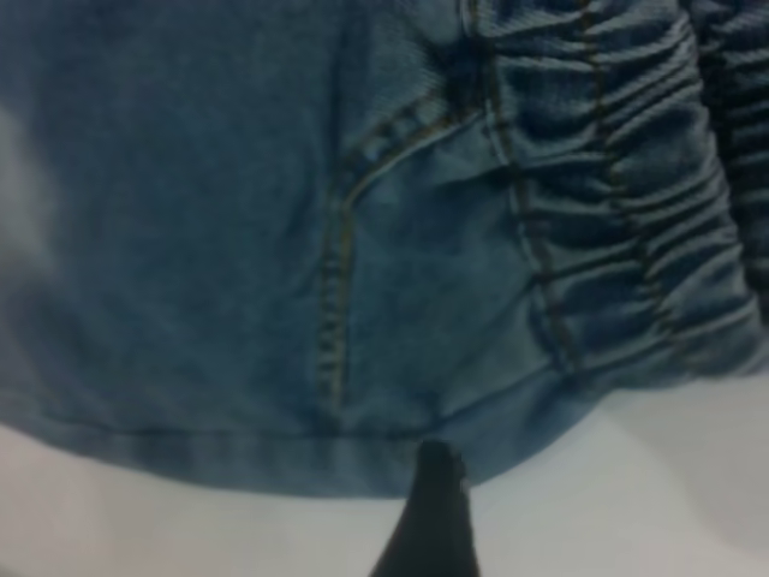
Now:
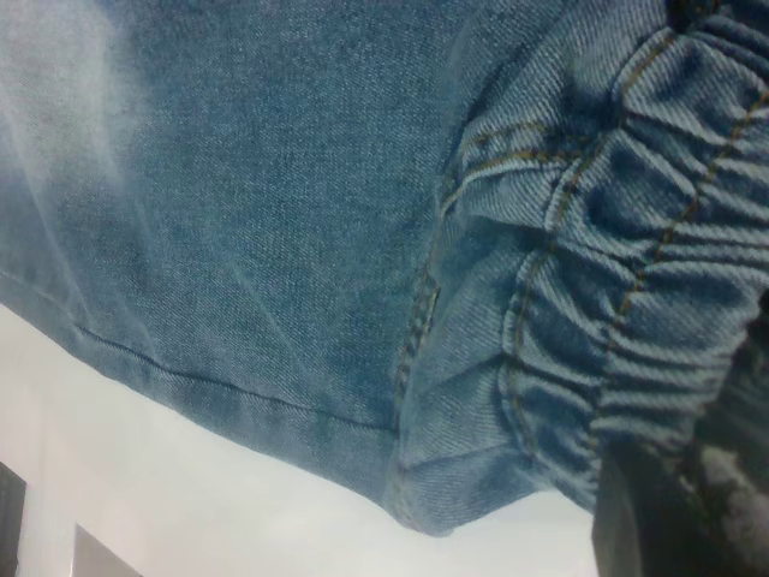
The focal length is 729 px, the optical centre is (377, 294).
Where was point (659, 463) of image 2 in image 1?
on the gripper
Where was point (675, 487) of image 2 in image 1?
on the gripper
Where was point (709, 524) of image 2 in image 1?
on the gripper
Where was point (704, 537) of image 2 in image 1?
on the gripper
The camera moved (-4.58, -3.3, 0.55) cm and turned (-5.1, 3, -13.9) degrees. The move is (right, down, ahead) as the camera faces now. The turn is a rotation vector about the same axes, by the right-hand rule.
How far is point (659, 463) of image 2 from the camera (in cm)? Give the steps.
Same point in image 1: it moves with the camera, so can't triangulate
Estimated depth ~ 11.2 cm
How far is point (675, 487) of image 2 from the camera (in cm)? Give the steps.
Same point in image 1: it moves with the camera, so can't triangulate
Estimated depth ~ 10.4 cm
